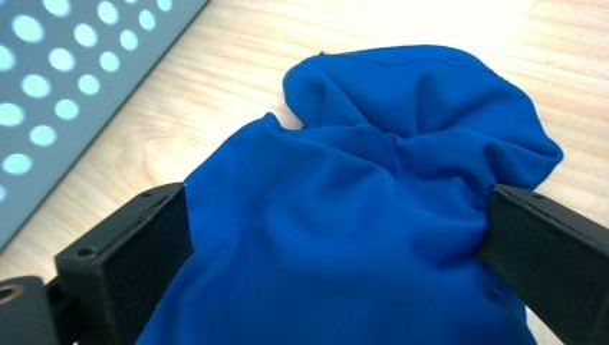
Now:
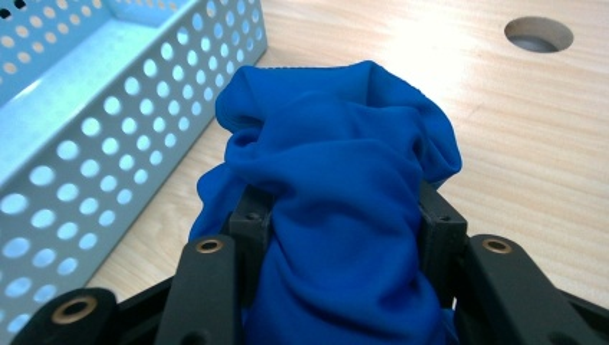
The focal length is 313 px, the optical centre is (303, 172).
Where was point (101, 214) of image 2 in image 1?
[31, 129]
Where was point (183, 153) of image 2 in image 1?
[151, 63]
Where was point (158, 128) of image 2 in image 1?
[107, 19]
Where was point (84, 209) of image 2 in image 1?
[2, 117]
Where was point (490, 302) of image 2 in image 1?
on the gripper
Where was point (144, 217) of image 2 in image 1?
[101, 141]
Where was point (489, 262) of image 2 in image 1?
on the gripper
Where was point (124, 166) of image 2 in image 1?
[59, 65]
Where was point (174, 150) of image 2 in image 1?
[137, 56]
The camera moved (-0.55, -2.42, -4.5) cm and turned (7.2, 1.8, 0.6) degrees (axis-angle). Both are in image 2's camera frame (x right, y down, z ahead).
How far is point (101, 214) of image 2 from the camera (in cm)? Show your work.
Same point in image 1: (31, 129)
Lens distortion: small
With the camera's turn undone = (31, 129) rotated by (-7.2, -1.8, -0.6) degrees = (16, 171)
Parallax in x = 16 - 101 = -85 px
Pixels from centre = 16 - 303 = -287 px
Depth = (focal length × move right - pixels from centre × move ahead) / parallax = (313 × (-0.55) - (-287) × (-4.5)) / (-85) = (-172.15 - 1291.5) / (-85) = -1463.65 / (-85) = 17.2 cm
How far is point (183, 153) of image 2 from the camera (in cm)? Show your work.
Same point in image 1: (151, 63)
Lens distortion: small
With the camera's turn undone = (151, 63) rotated by (-7.2, -1.8, -0.6) degrees = (143, 106)
Parallax in y = 106 - 153 = -47 px
Pixels from centre = 106 - 172 = -66 px
Depth = (focal length × move down - pixels from centre × move ahead) / parallax = (313 × (-2.42) - (-66) × (-4.5)) / (-47) = (-757.46 - 297) / (-47) = -1054.46 / (-47) = 22.4 cm
